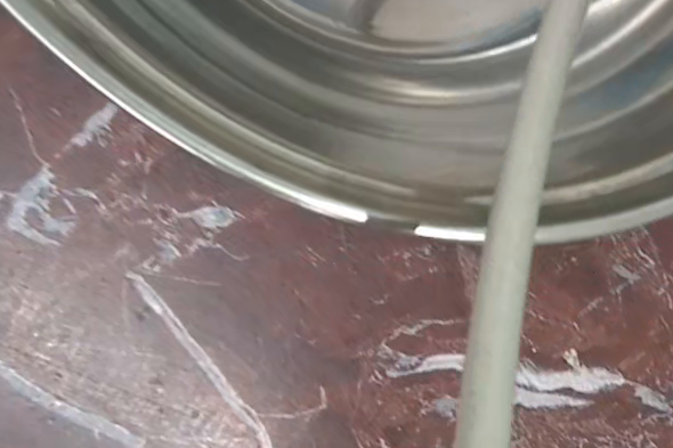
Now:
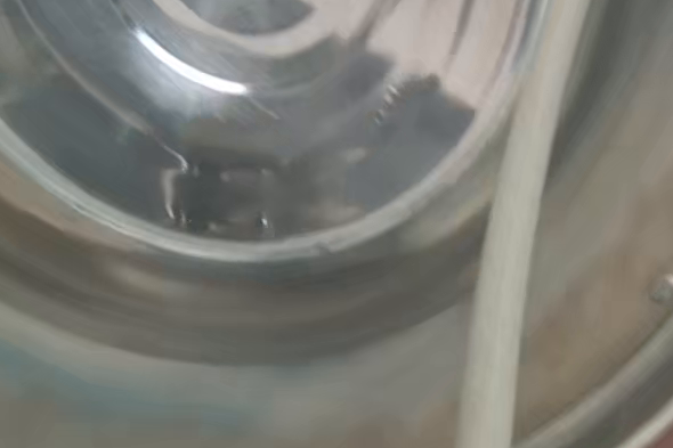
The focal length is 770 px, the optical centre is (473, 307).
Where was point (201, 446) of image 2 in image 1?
[368, 132]
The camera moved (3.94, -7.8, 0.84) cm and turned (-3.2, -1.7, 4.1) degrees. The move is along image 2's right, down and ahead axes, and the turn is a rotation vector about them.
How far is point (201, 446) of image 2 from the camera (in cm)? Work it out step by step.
In image 1: (368, 132)
Lens distortion: small, but non-square pixels can throw off triangulation
Depth ≈ 17.7 cm
